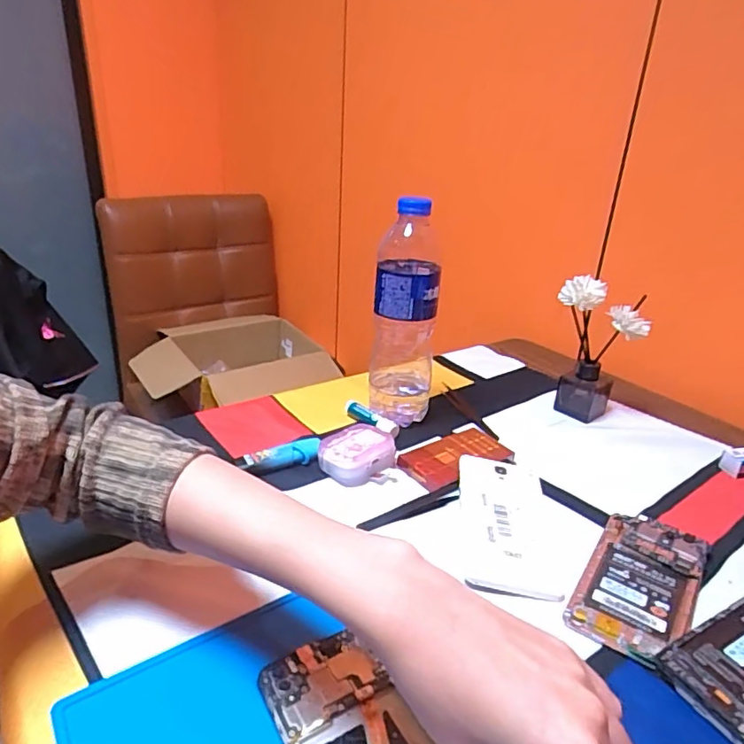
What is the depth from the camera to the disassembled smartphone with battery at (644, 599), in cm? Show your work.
Opposite edges: (673, 527), (612, 649)
Physical size parallel to the image plane ≈ 9.8 cm
Apparent size = √((673 - 612)² + (649 - 527)²) = 136 px
Focal length ≈ 560 px
Depth = focal length × physical size / apparent size = 560 × 9.8 / 136 = 40.4 cm
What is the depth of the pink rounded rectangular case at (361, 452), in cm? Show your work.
Opposite edges: (317, 456), (396, 456)
Physical size parallel to the image plane ≈ 7.2 cm
Apparent size = 396 - 317 = 79 px
Depth = focal length × physical size / apparent size = 560 × 7.2 / 79 = 51.0 cm
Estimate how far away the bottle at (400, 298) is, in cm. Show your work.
Opposite edges: (414, 196), (396, 425)
Physical size parallel to the image plane ≈ 23.3 cm
Apparent size = √((414 - 396)² + (425 - 196)²) = 230 px
Depth = focal length × physical size / apparent size = 560 × 23.3 / 230 = 56.7 cm
